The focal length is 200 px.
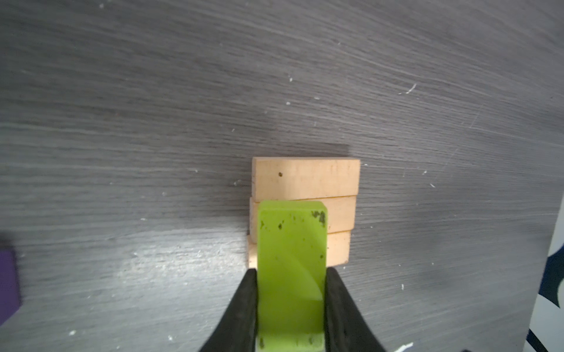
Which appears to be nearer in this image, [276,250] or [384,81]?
[276,250]

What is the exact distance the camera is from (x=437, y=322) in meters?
0.225

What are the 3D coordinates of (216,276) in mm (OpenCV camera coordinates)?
(-49, 68, 131)

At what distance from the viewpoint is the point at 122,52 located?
99mm

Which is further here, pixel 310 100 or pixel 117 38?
pixel 310 100

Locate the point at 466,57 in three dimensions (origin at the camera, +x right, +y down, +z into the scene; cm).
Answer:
(16.5, -9.6, 18.3)

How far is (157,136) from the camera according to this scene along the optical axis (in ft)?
0.358

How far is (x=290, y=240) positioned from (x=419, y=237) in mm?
176

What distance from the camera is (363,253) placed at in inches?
6.82

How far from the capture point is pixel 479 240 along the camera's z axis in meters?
0.231

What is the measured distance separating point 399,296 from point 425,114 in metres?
0.166

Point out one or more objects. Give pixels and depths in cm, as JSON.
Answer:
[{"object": "lime green block", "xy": [291, 243], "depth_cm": 8.0}]

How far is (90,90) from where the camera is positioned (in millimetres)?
97

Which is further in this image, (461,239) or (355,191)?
(461,239)

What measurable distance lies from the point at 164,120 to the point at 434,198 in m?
0.235

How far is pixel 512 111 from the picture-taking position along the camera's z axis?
0.718 ft

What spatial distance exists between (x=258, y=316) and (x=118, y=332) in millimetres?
103

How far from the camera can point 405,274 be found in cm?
19.6
